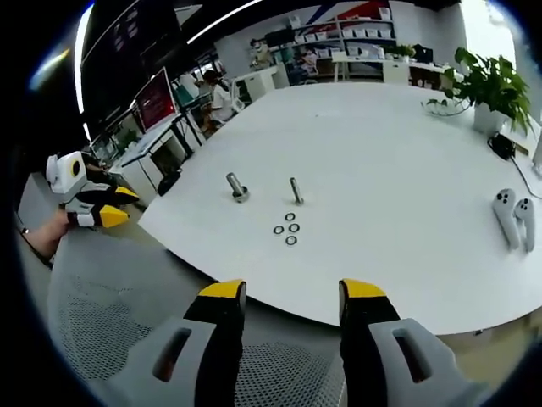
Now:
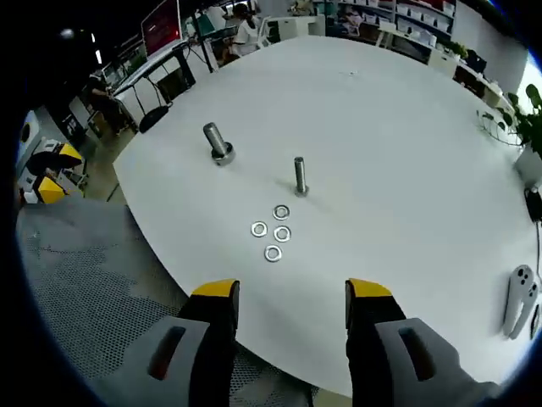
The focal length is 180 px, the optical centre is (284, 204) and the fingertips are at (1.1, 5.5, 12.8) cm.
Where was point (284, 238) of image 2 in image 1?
[296, 230]
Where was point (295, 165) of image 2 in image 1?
[291, 184]
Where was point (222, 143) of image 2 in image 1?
[239, 187]
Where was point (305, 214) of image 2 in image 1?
[307, 215]
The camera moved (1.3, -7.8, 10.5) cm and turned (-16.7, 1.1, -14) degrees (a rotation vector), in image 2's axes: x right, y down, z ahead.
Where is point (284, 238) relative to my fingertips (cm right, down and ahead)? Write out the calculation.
Match in image 1: (296, 230)
Lens distortion: small
With the camera's turn undone = (296, 230) rotated by (16.7, -1.1, 14) degrees = (292, 179)
Shift in y = 179 − 238 = -59 px
Pixels from centre = 179 − 204 = -25 px
Depth = (focal length × move down − pixels from centre × move ahead) ÷ shift = (180 × (-7.8) − (-25) × 10.5) ÷ (-59) = (-1404 − (-262.5)) ÷ (-59) = -1141.5 ÷ (-59) = 19.3 cm
Right of the camera ≈ -0.1 cm
Down from the camera ≈ 3.8 cm
From the fingertips = (right, down, depth) − fingertips = (-0.1, 3.8, 19.3) − (1.1, 5.5, 12.8) = (-1.2, -1.7, 6.5) cm
Between the fingers? no
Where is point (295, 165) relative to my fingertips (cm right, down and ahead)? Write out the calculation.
Match in image 1: (291, 184)
Lens distortion: small
With the camera's turn undone = (291, 184) rotated by (16.7, -1.1, 14) degrees = (300, 130)
Shift in y = 130 − 165 = -35 px
Pixels from centre = 130 − 204 = -74 px
Depth = (focal length × move down − pixels from centre × move ahead) ÷ shift = (180 × (-7.8) − (-74) × 10.5) ÷ (-35) = (-1404 − (-777)) ÷ (-35) = -627 ÷ (-35) = 17.9 cm
Right of the camera = (x − centre x) × depth ÷ focal length = (295 − 284) × 17.9 ÷ 180 = 1.1 cm
Down from the camera = (y − centre y) × depth ÷ focal length = (165 − 204) × 17.9 ÷ 180 = -3.9 cm
From the fingertips = (right, down, depth) − fingertips = (1.1, -3.9, 17.9) − (1.1, 5.5, 12.8) = (0.0, -9.4, 5.1) cm
Between the fingers? no
